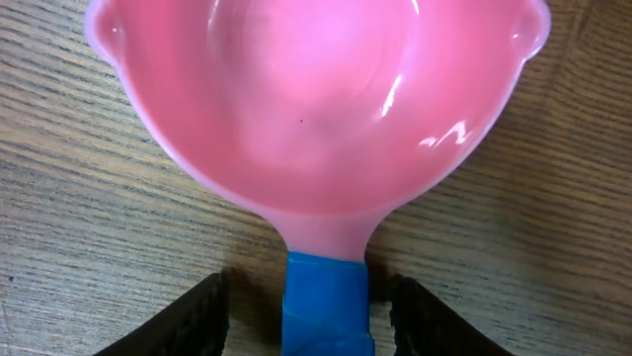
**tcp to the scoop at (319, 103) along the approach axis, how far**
Roughly 2 cm.

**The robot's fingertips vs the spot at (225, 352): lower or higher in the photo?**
Higher.

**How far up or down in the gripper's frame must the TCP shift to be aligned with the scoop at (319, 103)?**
5 cm up.

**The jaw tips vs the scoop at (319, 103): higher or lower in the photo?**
Lower.

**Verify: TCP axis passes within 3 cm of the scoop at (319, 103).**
No.

